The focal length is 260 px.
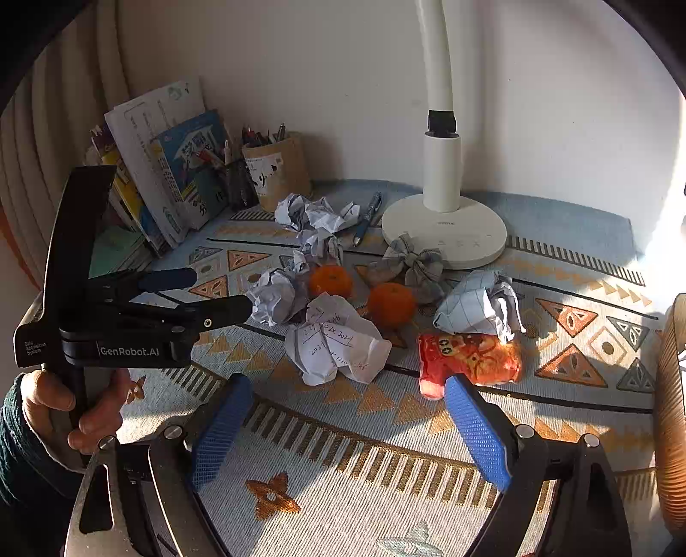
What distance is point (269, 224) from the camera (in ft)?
1.265

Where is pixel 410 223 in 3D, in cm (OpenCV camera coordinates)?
(7.6, -9.6, 29.9)

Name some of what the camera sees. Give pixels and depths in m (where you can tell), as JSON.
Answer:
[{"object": "plaid bow", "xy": [412, 262], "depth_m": 0.248}, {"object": "scribbled paper wad", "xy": [335, 343], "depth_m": 0.165}, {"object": "red snack wrapper", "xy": [472, 358], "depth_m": 0.170}, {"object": "wicker basket", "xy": [671, 407]}, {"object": "pen", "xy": [367, 221], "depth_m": 0.331}]

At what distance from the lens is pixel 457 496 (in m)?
0.125

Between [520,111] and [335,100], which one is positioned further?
[335,100]

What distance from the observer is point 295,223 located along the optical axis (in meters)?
0.335

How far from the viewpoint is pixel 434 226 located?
11.39 inches

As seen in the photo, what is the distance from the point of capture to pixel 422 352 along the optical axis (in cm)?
18.9

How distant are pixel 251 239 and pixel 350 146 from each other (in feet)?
0.698

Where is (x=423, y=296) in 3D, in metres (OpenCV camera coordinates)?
(0.071, -0.007, 0.235)

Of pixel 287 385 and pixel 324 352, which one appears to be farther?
pixel 287 385

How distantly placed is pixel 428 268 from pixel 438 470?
0.573 feet

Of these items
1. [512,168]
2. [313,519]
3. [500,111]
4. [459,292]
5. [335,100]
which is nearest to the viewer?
[313,519]

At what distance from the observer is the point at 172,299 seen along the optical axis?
0.308 metres

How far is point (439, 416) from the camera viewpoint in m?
0.166

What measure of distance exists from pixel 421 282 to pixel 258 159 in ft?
0.966

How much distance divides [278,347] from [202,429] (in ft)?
0.523

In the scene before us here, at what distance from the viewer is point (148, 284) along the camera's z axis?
0.183m
